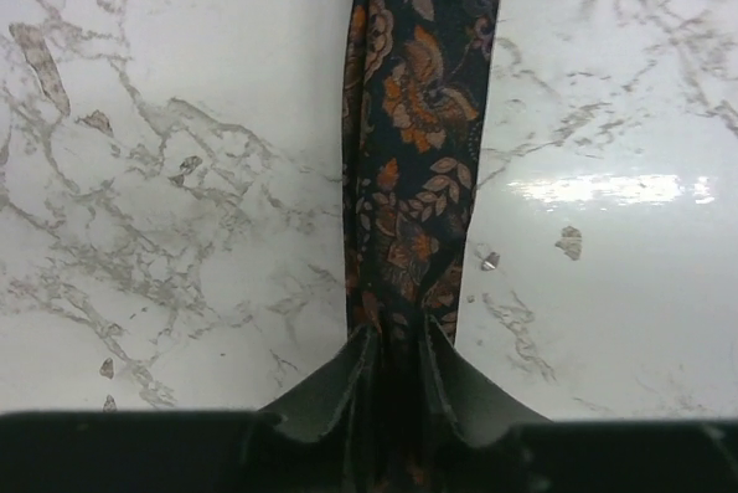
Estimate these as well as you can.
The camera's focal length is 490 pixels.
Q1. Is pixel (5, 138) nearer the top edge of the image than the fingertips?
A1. Yep

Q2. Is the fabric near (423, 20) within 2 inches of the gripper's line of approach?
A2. Nope

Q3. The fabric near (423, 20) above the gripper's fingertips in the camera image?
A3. Yep

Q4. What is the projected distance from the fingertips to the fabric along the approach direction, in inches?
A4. Roughly 1.8 inches

